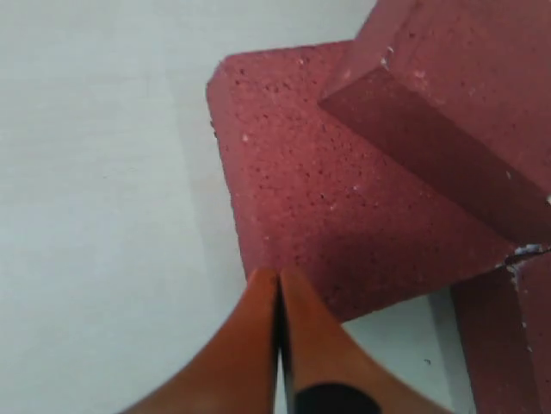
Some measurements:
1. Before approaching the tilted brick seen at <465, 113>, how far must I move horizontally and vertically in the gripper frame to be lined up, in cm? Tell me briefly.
Go 6.5 cm right and 4.4 cm up.
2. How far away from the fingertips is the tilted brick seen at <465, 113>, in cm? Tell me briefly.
Something like 9.1 cm.
